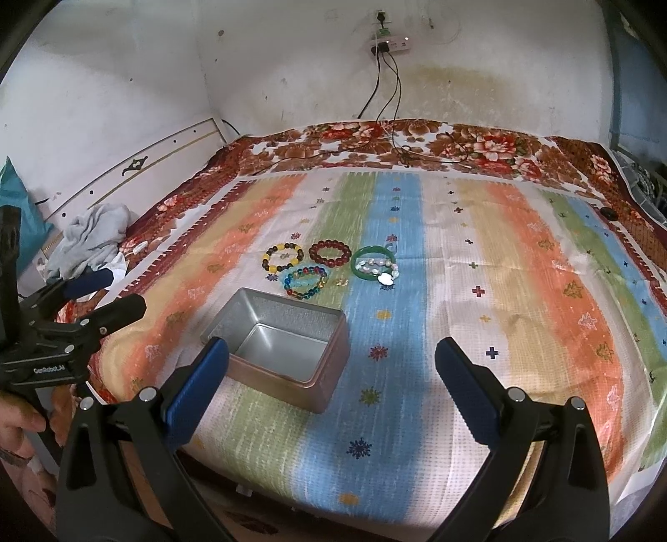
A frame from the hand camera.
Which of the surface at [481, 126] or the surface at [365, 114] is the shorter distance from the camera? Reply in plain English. Weighing the surface at [481, 126] against the surface at [365, 114] for camera distance, the nearer is the surface at [481, 126].
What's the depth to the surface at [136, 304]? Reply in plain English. The distance from the camera to the surface at [136, 304] is 0.129 m.
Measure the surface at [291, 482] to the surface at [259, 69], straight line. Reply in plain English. From the surface at [291, 482] to the surface at [259, 69] it is 1.483 m.
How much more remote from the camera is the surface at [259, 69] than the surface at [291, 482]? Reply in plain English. The additional distance from the camera to the surface at [259, 69], beyond the surface at [291, 482], is 0.773 m.
